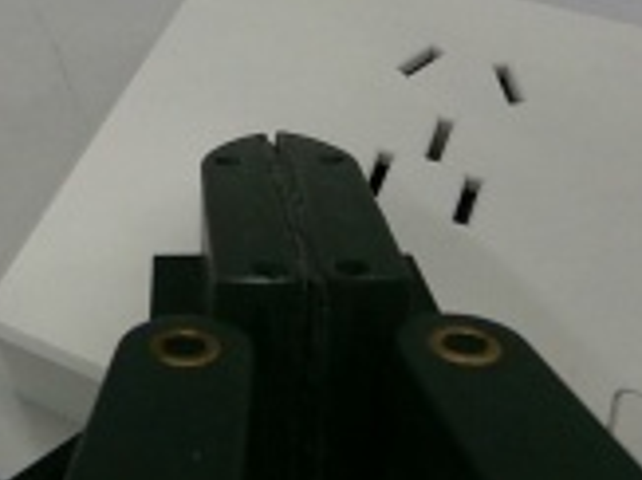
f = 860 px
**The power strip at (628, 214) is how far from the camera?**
12.2 cm.

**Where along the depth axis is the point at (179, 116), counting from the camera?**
12.9 cm.

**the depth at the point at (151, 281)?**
10.0 cm.

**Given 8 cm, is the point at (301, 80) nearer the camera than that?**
Nope.

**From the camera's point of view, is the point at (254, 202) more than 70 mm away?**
Yep.

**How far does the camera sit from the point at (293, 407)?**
8.1 cm.

